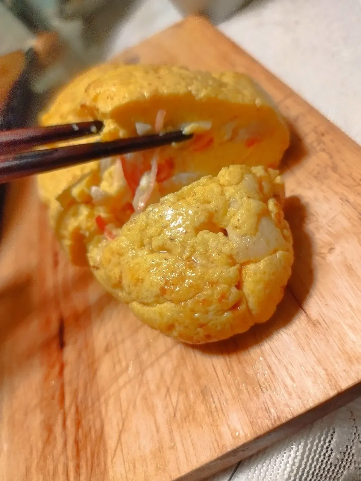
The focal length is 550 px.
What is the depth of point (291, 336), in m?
0.192
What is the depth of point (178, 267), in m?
0.188
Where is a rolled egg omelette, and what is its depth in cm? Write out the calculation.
Location: (176, 198)
Edges: (123, 65), (232, 335)
Span in pixels = √((232 - 123)² + (335 - 65)²) = 291 px
Physical span ≈ 11.0 cm
Depth = focal length × physical span / span in pixels = 550 × 11.0 / 291 = 20.8 cm
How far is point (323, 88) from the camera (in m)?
0.262
